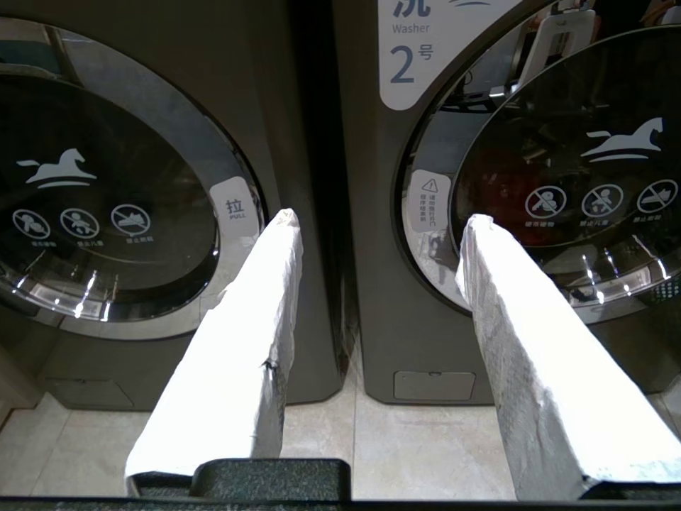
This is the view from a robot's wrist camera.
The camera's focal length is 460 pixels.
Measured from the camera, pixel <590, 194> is 64.6 centimeters away.
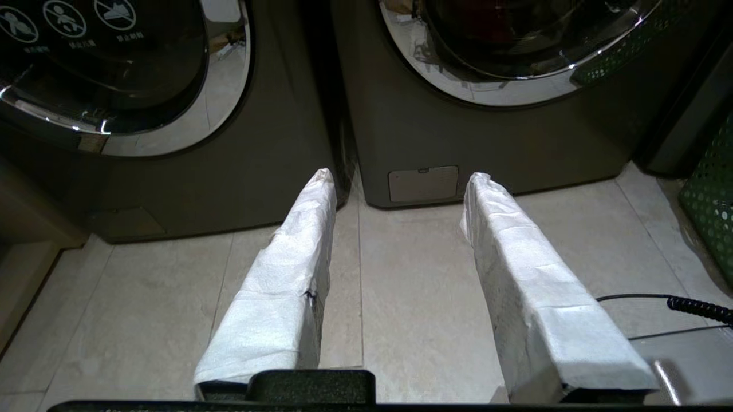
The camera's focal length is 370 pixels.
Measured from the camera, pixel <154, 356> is 83.7 centimeters away.
